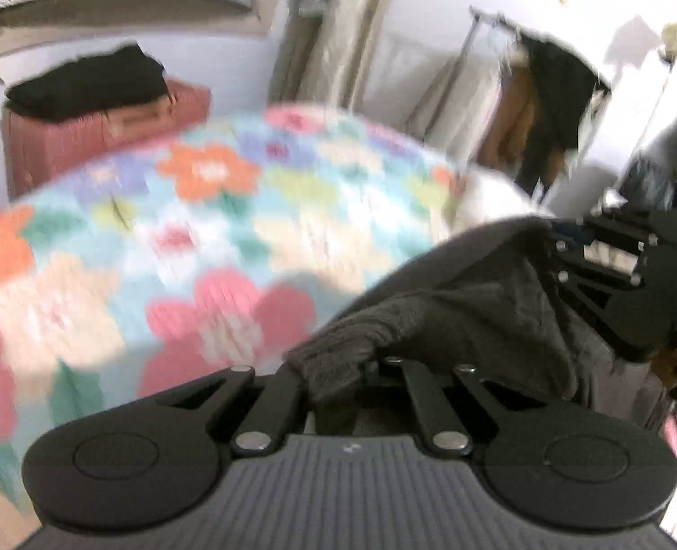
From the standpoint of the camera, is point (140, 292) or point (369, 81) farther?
point (369, 81)

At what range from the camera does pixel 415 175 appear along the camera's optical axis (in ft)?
2.384

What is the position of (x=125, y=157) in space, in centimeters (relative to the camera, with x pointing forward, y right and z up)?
(42.2, -32.9, 17.8)

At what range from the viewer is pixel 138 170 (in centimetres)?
41.0

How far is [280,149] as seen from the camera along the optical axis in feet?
2.002

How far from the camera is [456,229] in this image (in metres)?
0.576

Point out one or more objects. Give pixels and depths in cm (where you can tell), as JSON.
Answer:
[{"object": "dark grey garment", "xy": [472, 302]}, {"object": "red suitcase", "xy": [97, 135], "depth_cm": 41.7}, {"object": "floral bedspread", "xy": [201, 238], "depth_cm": 36.3}]

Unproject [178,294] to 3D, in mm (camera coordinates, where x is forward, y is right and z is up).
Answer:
(298, -154, -19)

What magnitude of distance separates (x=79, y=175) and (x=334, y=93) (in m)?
1.054

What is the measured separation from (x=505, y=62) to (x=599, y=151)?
2.348 ft

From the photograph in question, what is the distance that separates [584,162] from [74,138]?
182.2 centimetres

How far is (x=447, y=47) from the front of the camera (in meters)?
1.191

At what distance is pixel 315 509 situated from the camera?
0.045m

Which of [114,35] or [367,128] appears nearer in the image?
[114,35]

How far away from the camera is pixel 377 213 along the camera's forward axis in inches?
21.01

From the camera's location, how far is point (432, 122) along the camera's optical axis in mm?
1183

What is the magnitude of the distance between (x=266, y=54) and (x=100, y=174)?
42.34 inches

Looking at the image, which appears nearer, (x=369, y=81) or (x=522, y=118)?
(x=522, y=118)
